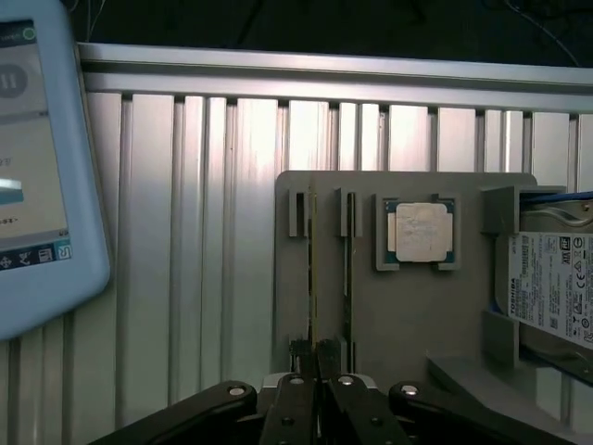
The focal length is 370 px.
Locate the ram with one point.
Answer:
(312,279)

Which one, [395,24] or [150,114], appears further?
[395,24]

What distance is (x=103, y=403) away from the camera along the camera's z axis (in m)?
0.27

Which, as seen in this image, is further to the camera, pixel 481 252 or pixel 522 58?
pixel 522 58

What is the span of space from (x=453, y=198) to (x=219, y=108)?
0.19m

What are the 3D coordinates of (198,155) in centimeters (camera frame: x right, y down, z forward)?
(-7.5, -5.5, 28.2)

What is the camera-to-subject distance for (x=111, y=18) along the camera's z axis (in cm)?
111.4

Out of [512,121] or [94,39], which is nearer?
[512,121]

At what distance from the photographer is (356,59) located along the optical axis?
289 mm

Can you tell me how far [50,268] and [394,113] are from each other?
0.27 meters

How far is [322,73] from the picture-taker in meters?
0.29

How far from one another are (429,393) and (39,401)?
0.30m

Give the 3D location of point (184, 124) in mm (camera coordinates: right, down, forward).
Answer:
(-86, -79, 282)

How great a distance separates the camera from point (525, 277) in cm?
24.0

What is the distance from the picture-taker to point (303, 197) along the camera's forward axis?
265mm

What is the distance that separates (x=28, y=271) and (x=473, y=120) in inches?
13.55

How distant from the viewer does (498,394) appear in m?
0.21

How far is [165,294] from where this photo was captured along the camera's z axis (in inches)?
10.93
